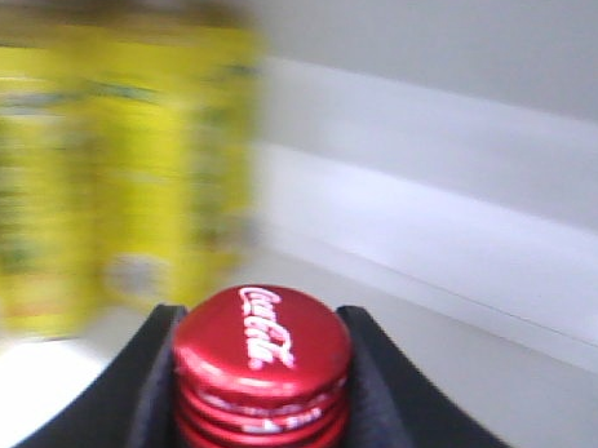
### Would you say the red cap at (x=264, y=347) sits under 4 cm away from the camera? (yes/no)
No

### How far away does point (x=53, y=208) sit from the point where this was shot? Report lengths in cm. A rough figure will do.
34 cm

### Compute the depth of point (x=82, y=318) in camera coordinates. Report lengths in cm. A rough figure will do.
39 cm

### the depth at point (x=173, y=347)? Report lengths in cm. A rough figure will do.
9 cm

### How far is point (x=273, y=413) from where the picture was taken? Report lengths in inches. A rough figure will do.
3 in

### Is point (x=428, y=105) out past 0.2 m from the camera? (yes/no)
Yes

